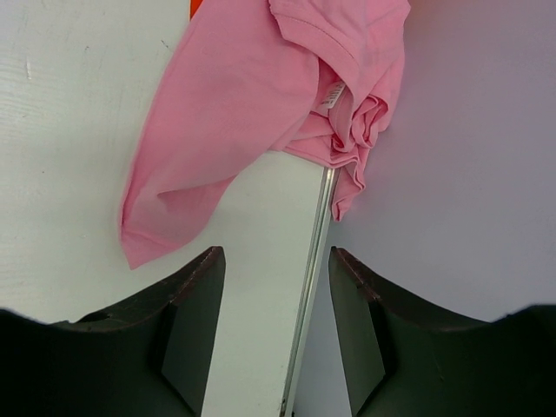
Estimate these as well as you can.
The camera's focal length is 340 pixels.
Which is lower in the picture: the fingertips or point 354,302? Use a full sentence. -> Point 354,302 is lower in the picture.
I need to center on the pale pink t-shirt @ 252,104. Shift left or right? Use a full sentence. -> To bring the tool in line with the pale pink t-shirt @ 252,104, nudge it left.
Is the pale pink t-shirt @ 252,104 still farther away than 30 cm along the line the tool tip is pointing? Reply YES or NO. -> NO
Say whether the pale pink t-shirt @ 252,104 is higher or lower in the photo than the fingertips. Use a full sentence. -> In the photo, the pale pink t-shirt @ 252,104 appears higher than the fingertips.
